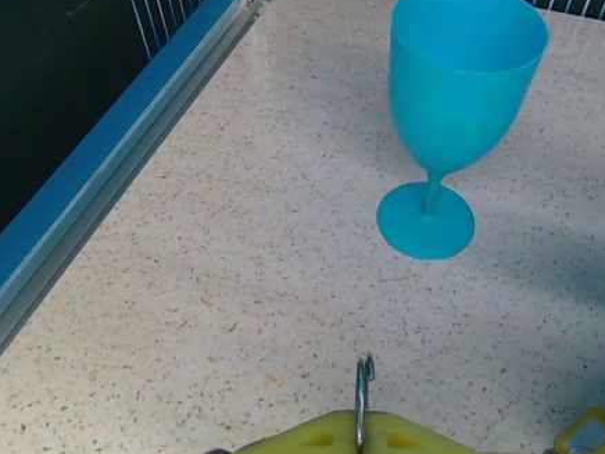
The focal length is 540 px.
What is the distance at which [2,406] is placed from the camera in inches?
13.29

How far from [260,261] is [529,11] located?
0.235m

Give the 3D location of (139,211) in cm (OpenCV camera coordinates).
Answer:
(-12.4, -1.1, 42.8)

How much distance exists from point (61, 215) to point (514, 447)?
369 millimetres

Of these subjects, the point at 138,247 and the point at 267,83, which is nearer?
the point at 138,247

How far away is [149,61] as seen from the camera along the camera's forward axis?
1.844 ft

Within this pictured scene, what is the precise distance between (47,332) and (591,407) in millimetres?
351

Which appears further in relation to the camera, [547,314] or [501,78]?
[547,314]

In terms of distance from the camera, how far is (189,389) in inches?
13.26

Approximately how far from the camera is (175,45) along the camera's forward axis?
0.585m

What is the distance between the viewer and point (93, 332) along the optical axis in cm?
36.6

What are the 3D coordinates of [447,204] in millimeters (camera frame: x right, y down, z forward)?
(113, -17, 414)

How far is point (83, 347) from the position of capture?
35.9 centimetres

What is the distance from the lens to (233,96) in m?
0.510

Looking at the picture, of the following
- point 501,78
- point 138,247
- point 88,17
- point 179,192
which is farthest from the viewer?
point 88,17

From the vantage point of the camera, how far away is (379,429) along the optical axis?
80 mm

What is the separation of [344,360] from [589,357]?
16.0 centimetres
